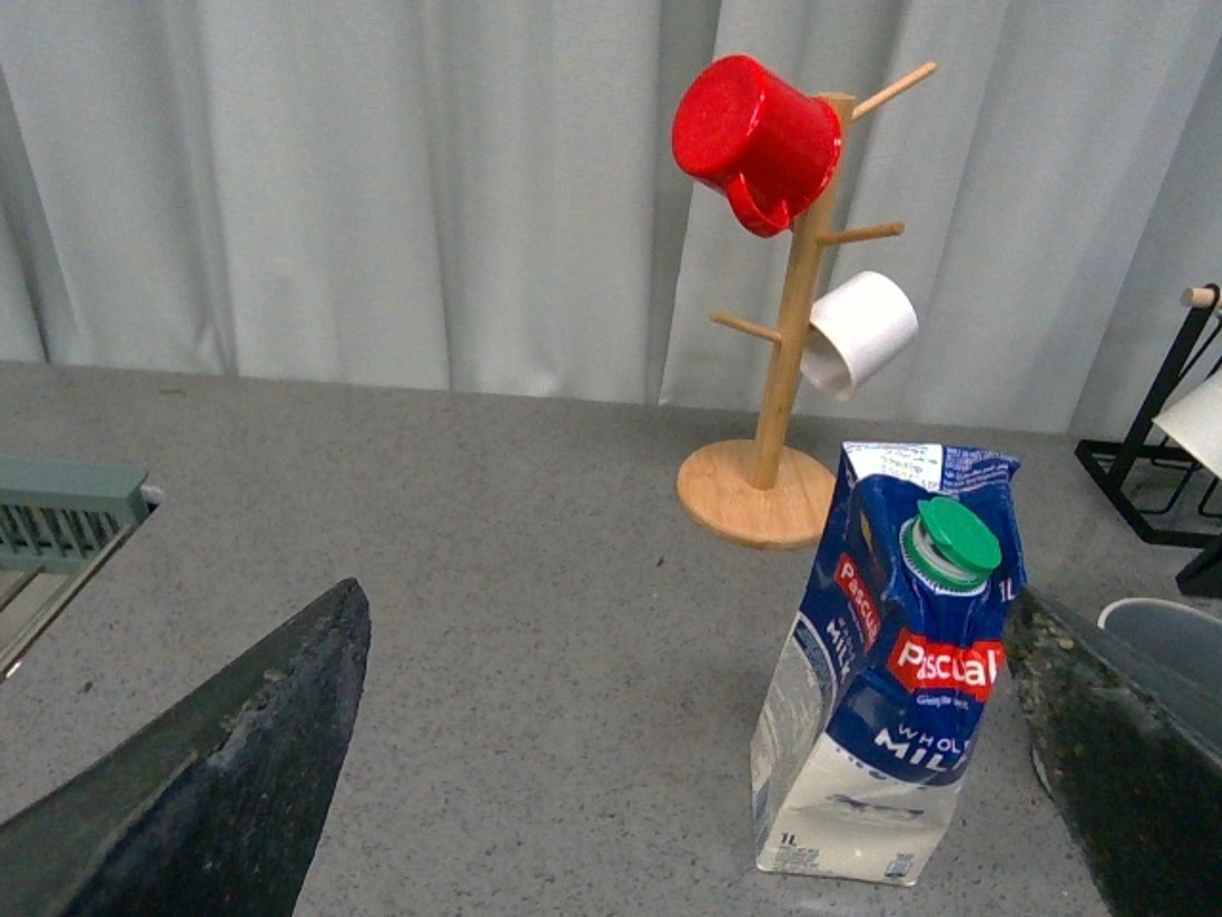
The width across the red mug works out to 66 mm.
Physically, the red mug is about 93 mm in length.
